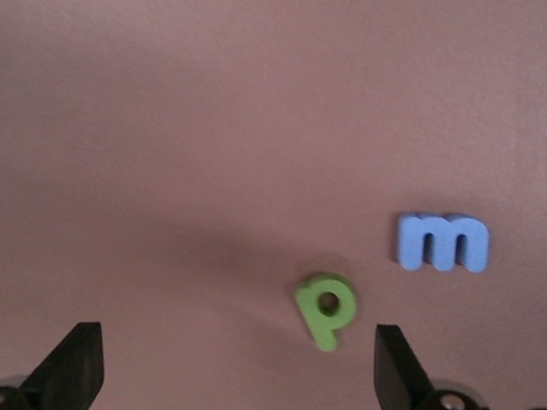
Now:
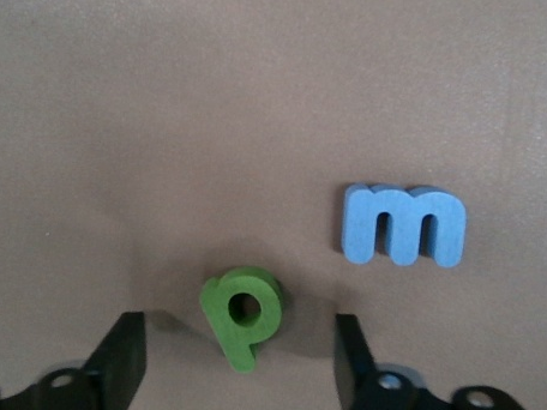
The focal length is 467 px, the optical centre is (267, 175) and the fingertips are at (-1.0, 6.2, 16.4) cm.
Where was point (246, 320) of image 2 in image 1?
[329, 312]
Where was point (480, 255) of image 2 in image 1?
[500, 264]
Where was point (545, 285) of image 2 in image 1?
out of view
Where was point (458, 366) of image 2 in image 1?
[487, 347]
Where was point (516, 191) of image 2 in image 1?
[525, 216]
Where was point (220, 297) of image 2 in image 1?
[310, 295]
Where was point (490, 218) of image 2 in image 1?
[506, 236]
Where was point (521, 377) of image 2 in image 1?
[536, 356]
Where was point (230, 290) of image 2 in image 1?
[318, 290]
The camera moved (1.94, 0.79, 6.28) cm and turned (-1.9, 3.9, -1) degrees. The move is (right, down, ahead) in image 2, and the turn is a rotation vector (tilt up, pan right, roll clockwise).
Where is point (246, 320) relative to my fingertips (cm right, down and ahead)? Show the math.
In image 1: (329, 312)
Lens distortion: small
Without the rotation = (329, 312) rotated by (1.9, -3.9, 1) degrees = (294, 295)
Disparity in x = 294 - 246 = 48 px
Pixels from centre = 294 - 267 = 27 px
Depth = (focal length × move right - pixels from centre × move ahead) / disparity = (467 × 1.94 - 27 × 6.28) / 48 = (905.98 - 169.56) / 48 = 736.42 / 48 = 15.3 cm
Right of the camera = (x - centre x) × depth / focal length = (246 - 267) × 15.3 / 467 = -0.7 cm
Down from the camera = (y - centre y) × depth / focal length = (320 - 175) × 15.3 / 467 = 4.8 cm
From the fingertips = (right, down, depth) - fingertips = (-0.7, 4.8, 15.3) - (-1.0, 6.2, 16.4) = (0.3, -1.4, -1.1) cm
Between the fingers? maybe
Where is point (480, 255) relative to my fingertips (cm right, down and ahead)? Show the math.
In image 1: (500, 264)
Lens distortion: small
Without the rotation = (500, 264) rotated by (1.9, -3.9, 1) degrees = (459, 249)
Disparity in x = 459 - 480 = -21 px
Pixels from centre = 459 - 267 = 192 px
Depth = (focal length × move right - pixels from centre × move ahead) / disparity = (467 × 1.94 - 192 × 6.28) / (-21) = (905.98 - 1205.76) / (-21) = -299.78 / (-21) = 14.3 cm
Right of the camera = (x - centre x) × depth / focal length = (480 - 267) × 14.3 / 467 = 6.5 cm
Down from the camera = (y - centre y) × depth / focal length = (255 - 175) × 14.3 / 467 = 2.4 cm
From the fingertips = (right, down, depth) - fingertips = (6.5, 2.4, 14.3) - (-1.0, 6.2, 16.4) = (7.5, -3.8, -2.1) cm
Between the fingers? no
